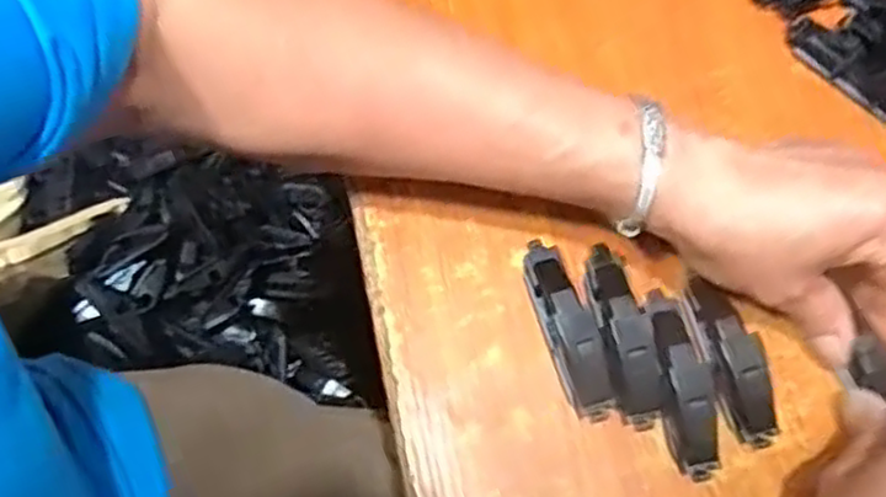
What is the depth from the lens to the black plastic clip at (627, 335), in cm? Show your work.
Edge pixels: (599, 243), (650, 425)
Physical span across the view ≈ 8.3 cm
Span in the image = √((650 − 599)² + (425 − 243)²) = 189 px
Focal length ≈ 850 px
Depth = focal length × physical span ÷ span in the image = 850 × 8.3 ÷ 189 = 37.3 cm
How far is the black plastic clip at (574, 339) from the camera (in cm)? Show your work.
Edge pixels: (537, 240), (600, 414)
Physical span across the view ≈ 8.0 cm
Span in the image = √((600 − 537)² + (414 − 240)²) = 185 px
Depth = focal length × physical span ÷ span in the image = 850 × 8.0 ÷ 185 = 36.8 cm
